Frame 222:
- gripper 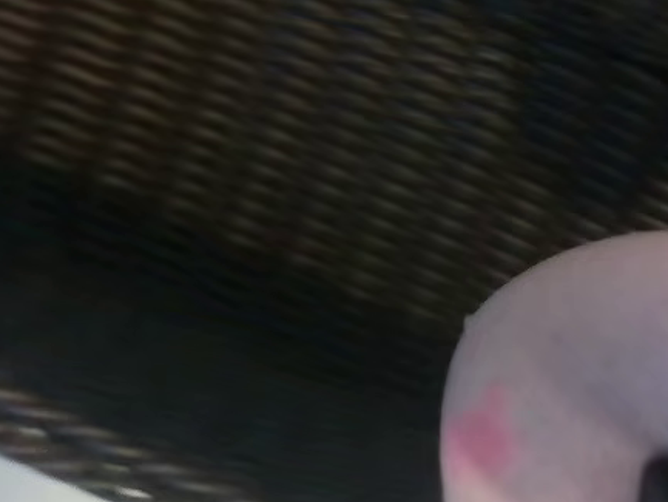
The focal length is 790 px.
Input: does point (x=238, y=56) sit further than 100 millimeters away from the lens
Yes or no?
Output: Yes.
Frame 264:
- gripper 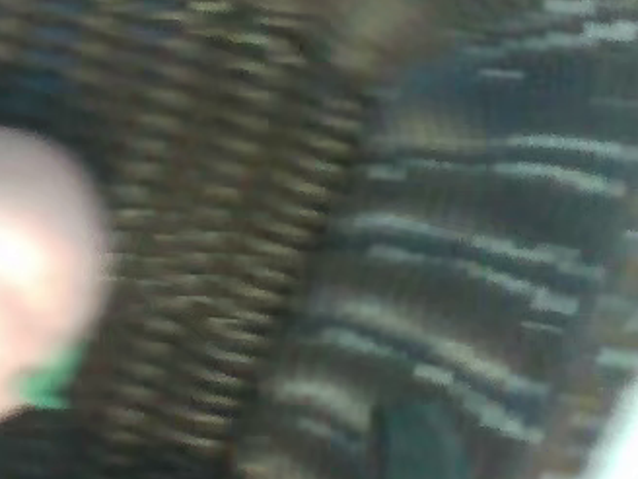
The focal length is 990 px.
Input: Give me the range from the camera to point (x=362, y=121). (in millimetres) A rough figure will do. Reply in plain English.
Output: That's 252 millimeters.
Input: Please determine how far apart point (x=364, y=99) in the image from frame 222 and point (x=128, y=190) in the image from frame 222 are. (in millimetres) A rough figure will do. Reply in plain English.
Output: That's roughly 83 millimeters.
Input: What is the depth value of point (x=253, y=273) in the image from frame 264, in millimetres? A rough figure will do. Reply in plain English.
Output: That's 252 millimeters.
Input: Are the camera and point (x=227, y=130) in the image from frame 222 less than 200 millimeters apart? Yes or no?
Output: No.
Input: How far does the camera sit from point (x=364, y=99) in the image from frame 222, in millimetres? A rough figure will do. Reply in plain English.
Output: Close to 262 millimeters.
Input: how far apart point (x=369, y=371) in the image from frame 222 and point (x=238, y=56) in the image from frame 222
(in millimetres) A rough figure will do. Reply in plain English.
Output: Close to 112 millimeters.
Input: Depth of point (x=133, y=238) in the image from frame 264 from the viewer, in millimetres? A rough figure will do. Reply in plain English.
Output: 244 millimeters or so.
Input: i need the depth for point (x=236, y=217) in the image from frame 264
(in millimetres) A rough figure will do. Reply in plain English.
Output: It's 249 millimeters away.
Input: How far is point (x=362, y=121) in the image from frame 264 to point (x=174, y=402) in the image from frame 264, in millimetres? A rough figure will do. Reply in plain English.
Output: Roughly 85 millimeters in a straight line.
